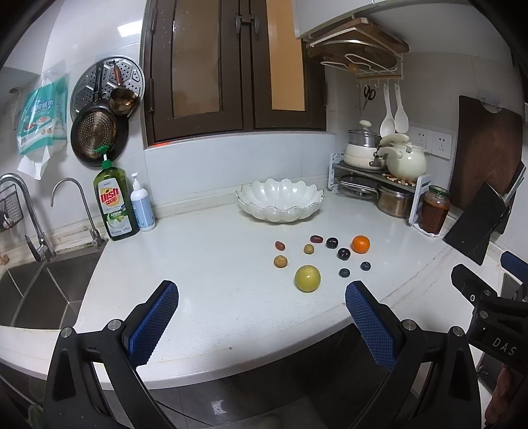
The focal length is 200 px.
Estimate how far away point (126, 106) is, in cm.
42.9
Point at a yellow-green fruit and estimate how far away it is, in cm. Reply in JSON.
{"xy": [307, 276], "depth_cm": 33.7}
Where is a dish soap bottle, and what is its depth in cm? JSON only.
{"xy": [111, 189], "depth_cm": 46.3}
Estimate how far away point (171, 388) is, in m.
0.212
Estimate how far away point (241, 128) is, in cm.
71.3
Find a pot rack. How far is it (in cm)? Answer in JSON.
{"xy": [424, 181], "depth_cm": 47.8}
